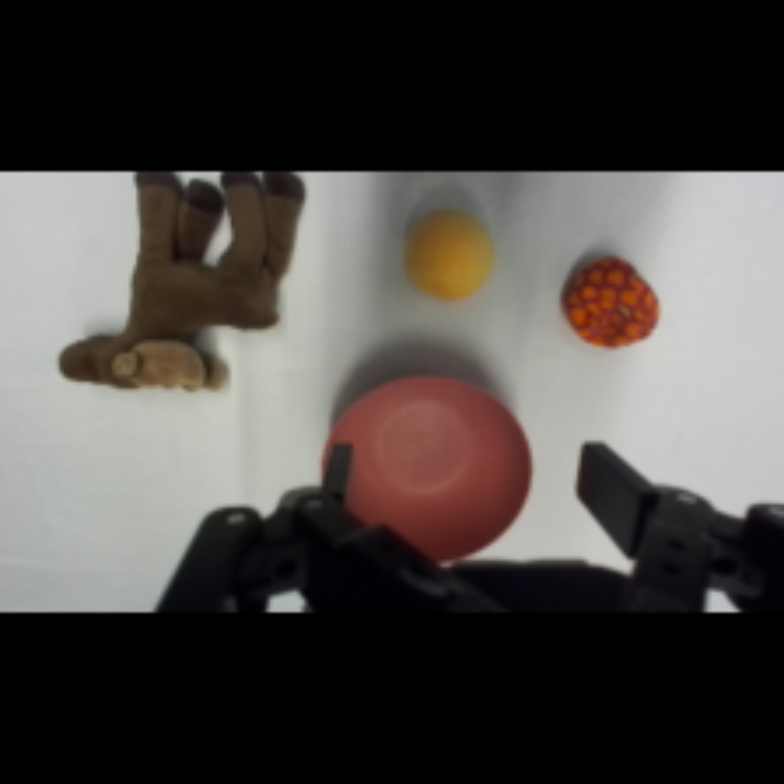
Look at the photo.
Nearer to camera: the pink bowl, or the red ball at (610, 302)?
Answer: The red ball.
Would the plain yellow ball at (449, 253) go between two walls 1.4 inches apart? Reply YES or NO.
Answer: NO.
